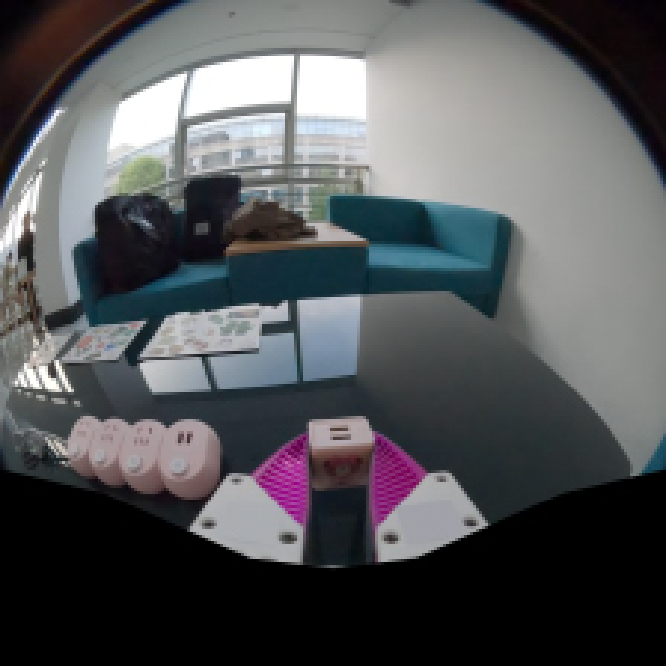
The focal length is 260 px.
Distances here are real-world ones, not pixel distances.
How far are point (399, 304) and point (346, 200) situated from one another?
3.474 ft

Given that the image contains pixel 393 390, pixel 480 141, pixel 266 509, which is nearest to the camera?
pixel 266 509

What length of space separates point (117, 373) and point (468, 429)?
484mm

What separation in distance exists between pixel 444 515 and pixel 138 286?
1.06 metres

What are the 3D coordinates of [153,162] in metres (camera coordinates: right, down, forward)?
(-2.135, -2.013, 1.943)

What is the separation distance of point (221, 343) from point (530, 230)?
115.7 cm

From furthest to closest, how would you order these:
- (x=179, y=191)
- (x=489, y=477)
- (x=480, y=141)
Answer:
(x=179, y=191) → (x=480, y=141) → (x=489, y=477)

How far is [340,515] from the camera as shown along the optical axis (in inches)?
6.40

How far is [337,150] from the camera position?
2372mm

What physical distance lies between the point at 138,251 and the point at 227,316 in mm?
646

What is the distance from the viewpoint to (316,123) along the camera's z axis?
217.8cm

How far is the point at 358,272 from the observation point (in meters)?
0.85

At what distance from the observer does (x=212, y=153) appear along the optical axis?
2132 mm

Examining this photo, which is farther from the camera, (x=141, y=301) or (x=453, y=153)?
(x=453, y=153)

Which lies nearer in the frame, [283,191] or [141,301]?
[141,301]

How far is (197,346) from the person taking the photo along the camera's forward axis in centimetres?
36.6

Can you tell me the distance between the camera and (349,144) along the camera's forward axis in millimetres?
2353

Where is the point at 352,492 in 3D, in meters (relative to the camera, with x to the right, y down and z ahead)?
(0.015, 0.129, 0.182)

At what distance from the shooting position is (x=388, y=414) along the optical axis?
25.9cm

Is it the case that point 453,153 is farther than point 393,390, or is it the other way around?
point 453,153

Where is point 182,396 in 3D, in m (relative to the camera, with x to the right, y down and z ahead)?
(-0.182, 0.078, 0.270)

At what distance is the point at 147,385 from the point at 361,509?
0.30 metres

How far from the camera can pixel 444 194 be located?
51.53 inches
